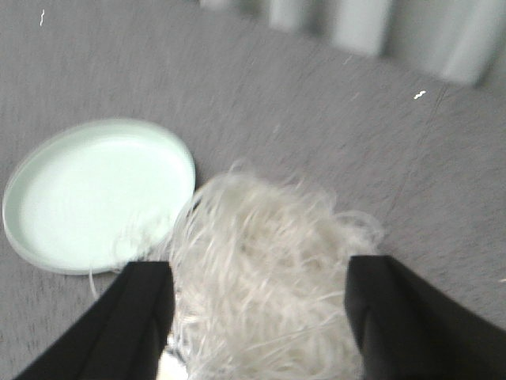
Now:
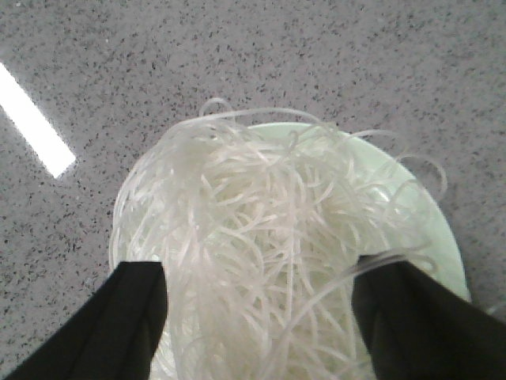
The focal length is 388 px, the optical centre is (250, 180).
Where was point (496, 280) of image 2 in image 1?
[210, 172]
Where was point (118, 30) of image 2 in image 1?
out of view
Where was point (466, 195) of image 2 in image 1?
[197, 142]
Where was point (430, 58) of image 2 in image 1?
[178, 90]
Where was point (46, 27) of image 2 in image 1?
out of view
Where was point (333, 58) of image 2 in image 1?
[128, 95]
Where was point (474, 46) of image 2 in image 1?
[198, 83]
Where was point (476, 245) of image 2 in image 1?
[201, 160]
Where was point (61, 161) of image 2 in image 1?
out of view
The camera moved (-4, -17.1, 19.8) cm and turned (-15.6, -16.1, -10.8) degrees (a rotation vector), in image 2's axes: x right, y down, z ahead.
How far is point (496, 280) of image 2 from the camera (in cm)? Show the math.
Same point in image 1: (210, 172)
Lens distortion: small
With the camera's turn undone = (210, 172) rotated by (15.6, 16.1, 10.8) degrees = (334, 65)
Parallax in y = 65 - 280 = -215 px
Pixels from centre = 65 - 180 = -115 px
Depth = (focal length · move down - pixels from centre · move ahead) / parallax = (388 · (-17.1) - (-115) · 19.8) / (-215) = (-6634.8 - (-2277)) / (-215) = -4357.8 / (-215) = 20.3 cm
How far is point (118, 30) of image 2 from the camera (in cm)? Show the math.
Same point in image 1: out of view, so can't triangulate
Estimated depth ≈ 30.7 cm
